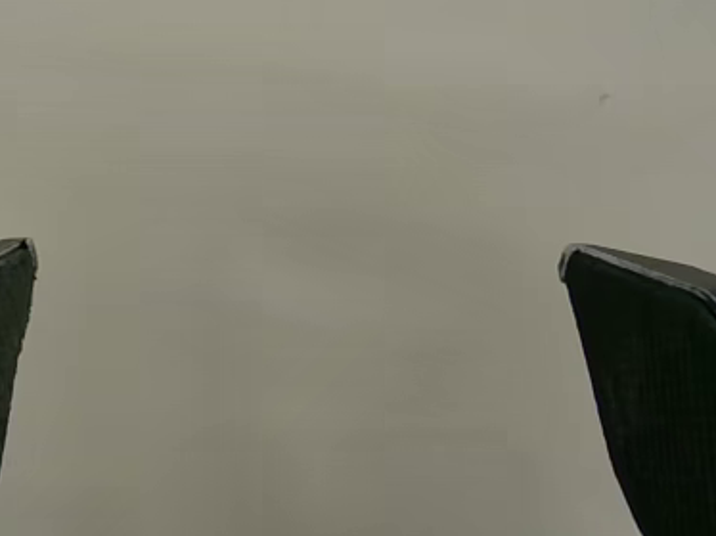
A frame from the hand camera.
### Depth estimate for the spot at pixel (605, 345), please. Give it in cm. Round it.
Roughly 9 centimeters

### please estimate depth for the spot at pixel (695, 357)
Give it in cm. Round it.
Roughly 7 centimeters

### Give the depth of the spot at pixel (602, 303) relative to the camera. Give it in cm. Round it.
Roughly 9 centimeters

